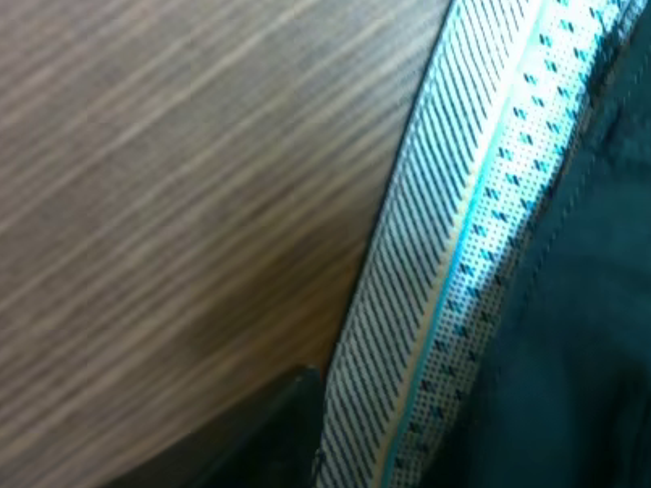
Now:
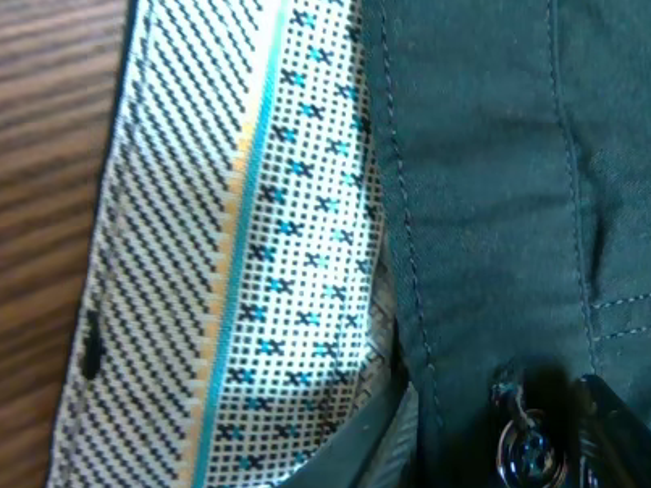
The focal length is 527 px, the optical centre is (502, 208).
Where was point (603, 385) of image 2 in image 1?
on the gripper
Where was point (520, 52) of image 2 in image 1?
out of view
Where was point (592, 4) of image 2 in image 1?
out of view
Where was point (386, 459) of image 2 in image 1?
on the gripper
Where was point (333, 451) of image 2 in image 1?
on the gripper
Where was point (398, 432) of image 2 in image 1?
on the gripper
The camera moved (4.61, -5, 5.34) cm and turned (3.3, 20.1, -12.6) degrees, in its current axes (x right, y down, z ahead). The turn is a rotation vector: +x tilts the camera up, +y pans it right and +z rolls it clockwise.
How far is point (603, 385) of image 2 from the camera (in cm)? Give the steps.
In image 1: it moves with the camera, so can't triangulate
Depth ≈ 8.5 cm
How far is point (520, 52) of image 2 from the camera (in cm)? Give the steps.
In image 1: out of view, so can't triangulate
Depth ≈ 10.6 cm
